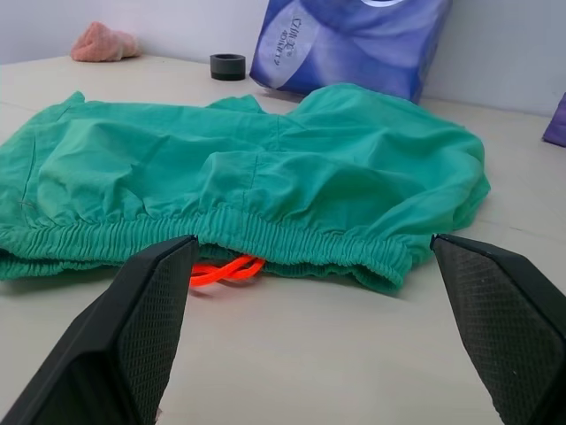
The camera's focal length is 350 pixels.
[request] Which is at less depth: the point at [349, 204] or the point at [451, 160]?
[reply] The point at [349, 204], it seems.
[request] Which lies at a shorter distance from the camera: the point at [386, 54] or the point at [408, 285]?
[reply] The point at [408, 285], by the look of it.
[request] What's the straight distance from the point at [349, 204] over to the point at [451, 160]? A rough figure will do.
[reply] Just about 0.11 m.
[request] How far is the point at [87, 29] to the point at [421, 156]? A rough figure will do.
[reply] My estimate is 0.67 m.
